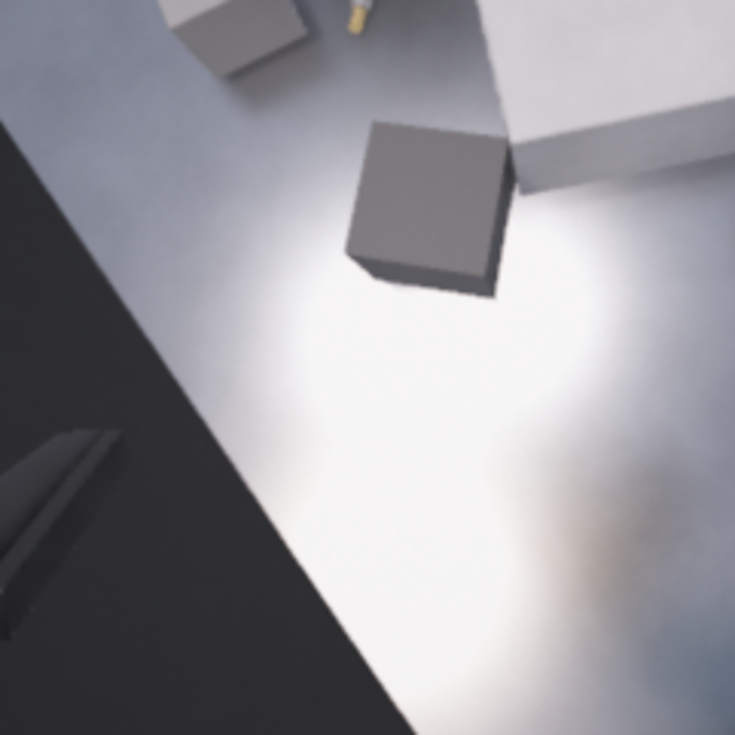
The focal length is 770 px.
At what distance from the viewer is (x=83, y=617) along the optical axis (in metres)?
1.09

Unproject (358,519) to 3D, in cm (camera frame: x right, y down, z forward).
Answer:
(-0.2, 5.3, 31.2)

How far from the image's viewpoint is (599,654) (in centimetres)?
28.9

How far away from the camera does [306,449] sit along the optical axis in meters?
0.32

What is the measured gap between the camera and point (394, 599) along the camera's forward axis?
30.7 centimetres

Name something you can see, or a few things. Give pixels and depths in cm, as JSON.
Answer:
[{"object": "cube", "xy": [431, 208], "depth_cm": 26.3}]

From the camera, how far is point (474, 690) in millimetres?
298

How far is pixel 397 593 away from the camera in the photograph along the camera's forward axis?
0.31m

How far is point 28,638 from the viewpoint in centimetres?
110.6

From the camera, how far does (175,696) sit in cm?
105.5

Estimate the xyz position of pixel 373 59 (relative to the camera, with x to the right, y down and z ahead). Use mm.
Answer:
(2, -138, 327)
